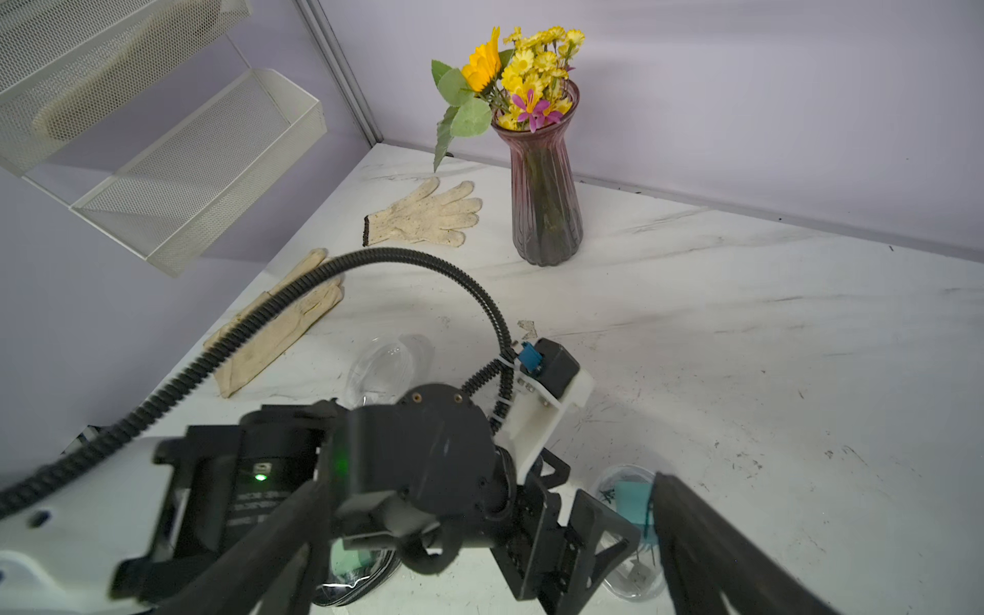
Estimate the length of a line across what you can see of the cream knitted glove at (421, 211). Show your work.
Actual size: about 18.7 cm
Opposite edges: (380, 211), (477, 212)
Size in pixels = sqrt((477 - 380)^2 + (212 - 211)^2) = 97 px
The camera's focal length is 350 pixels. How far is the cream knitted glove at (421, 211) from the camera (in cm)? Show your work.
Distance = focal length * actual size / size in pixels = 350 * 18.7 / 97 = 67.5 cm
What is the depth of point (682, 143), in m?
0.493
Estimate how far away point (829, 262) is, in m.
0.427
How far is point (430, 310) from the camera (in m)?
0.525
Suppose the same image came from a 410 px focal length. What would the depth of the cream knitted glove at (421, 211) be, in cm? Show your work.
Distance = focal length * actual size / size in pixels = 410 * 18.7 / 97 = 79.0 cm
